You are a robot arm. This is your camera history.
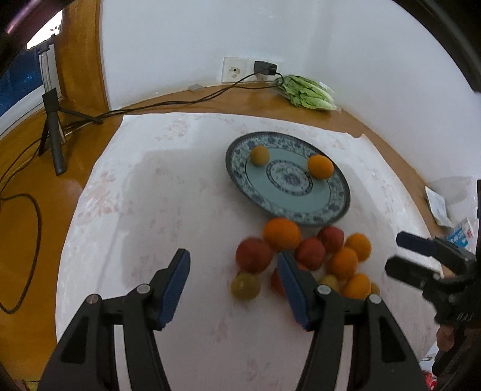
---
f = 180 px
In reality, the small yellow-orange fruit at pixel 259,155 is 2.7 centimetres wide.
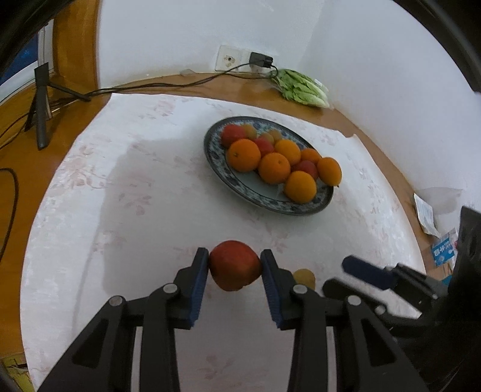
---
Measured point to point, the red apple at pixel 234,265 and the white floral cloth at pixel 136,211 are 10.6 centimetres apart.
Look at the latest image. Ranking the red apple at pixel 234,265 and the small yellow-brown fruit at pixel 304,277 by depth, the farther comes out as the small yellow-brown fruit.
